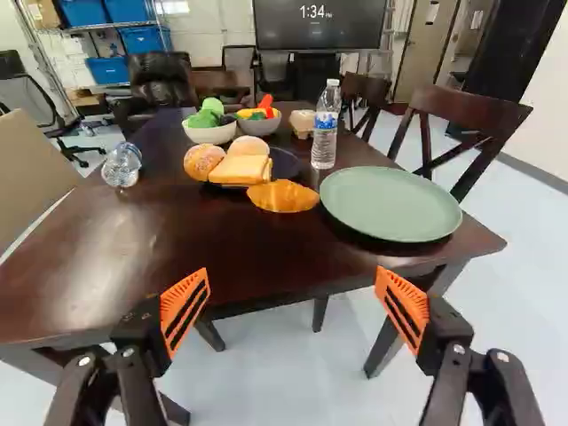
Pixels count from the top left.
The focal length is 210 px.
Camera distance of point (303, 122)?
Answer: around 685 mm
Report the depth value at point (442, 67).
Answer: around 4214 mm
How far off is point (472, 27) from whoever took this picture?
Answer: around 3906 mm
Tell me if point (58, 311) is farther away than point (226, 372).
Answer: no
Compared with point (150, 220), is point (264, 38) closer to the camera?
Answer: no
